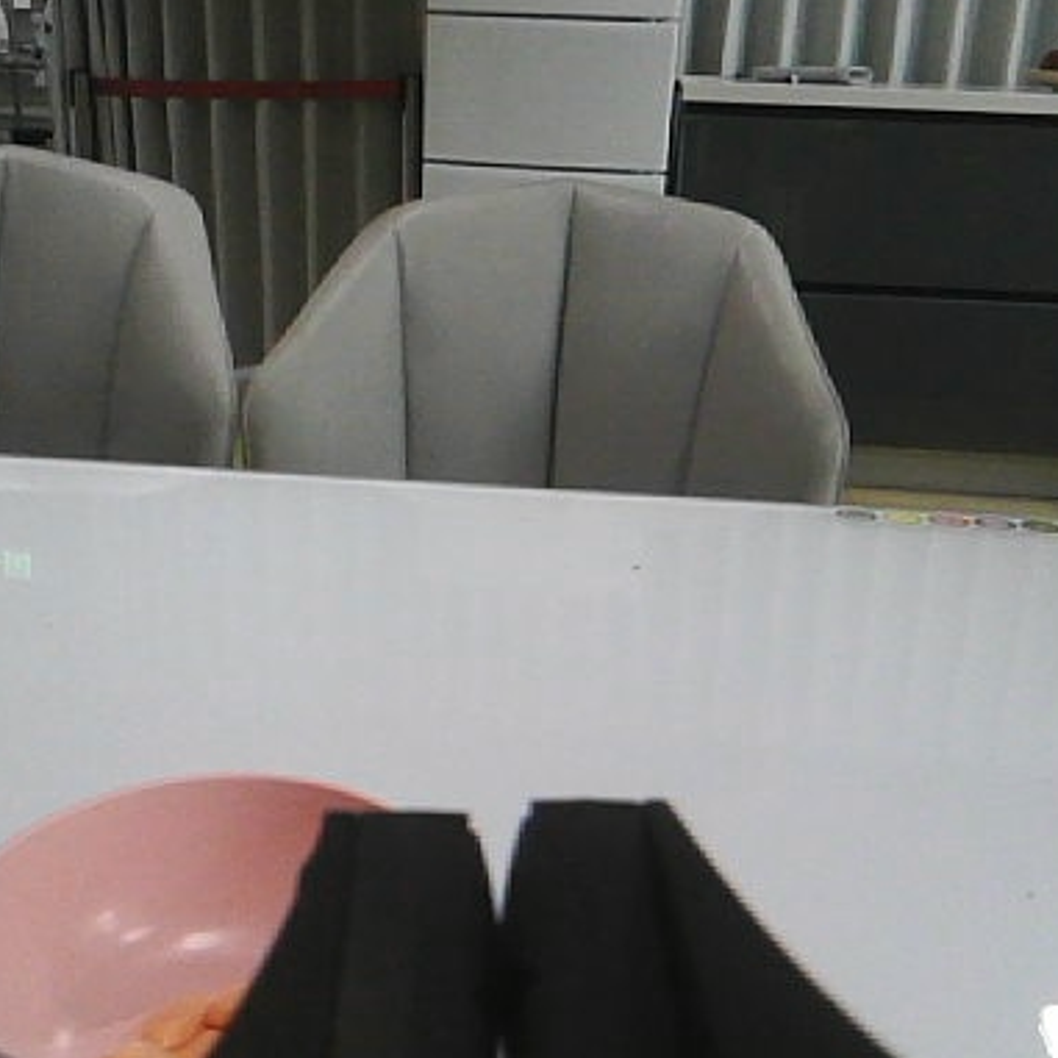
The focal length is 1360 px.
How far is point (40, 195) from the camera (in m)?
1.203
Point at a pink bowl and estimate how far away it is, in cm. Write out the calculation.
Pixel: (145, 895)
Endpoints: (13, 838), (226, 985)
Span in the image = √((226 − 13)² + (985 − 838)²) = 259 px
Physical span ≈ 7.6 cm
Distance from the camera = focal length × physical span ÷ span in the image = 1360 × 7.6 ÷ 259 = 39.9 cm
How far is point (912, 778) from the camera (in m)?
0.556
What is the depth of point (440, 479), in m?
1.170
